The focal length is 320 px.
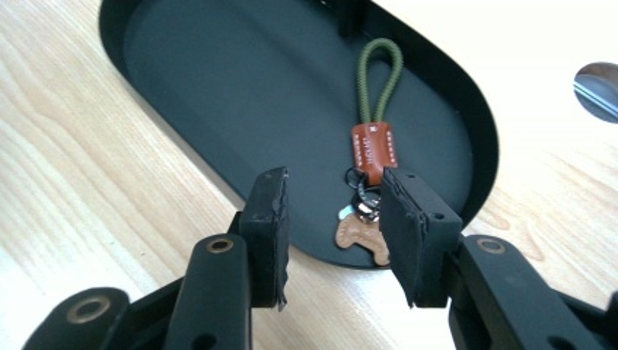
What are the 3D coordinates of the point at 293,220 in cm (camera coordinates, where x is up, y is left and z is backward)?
(-2.9, 0.9, -20.2)

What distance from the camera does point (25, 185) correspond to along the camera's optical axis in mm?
216

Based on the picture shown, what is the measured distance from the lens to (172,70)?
24.0 centimetres

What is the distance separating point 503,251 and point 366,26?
0.687ft

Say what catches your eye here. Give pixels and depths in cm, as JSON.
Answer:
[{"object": "keychain", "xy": [372, 149], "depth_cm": 20.2}, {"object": "black oval tray", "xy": [219, 73], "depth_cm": 23.7}]

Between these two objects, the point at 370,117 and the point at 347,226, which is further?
the point at 370,117

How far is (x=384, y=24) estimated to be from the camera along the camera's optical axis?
0.219 metres

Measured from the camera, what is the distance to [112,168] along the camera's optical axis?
217 millimetres

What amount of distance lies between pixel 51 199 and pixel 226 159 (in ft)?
0.396

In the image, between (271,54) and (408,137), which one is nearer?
(408,137)

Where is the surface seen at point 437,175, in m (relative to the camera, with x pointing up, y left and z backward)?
(-0.001, -0.084, -0.205)

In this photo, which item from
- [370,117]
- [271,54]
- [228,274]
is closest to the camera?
[228,274]

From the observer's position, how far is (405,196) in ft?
0.282

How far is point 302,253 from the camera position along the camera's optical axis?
0.643ft

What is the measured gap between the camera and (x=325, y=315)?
0.185 metres

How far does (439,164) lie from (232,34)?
0.599ft

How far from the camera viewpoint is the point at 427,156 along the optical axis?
0.210 metres
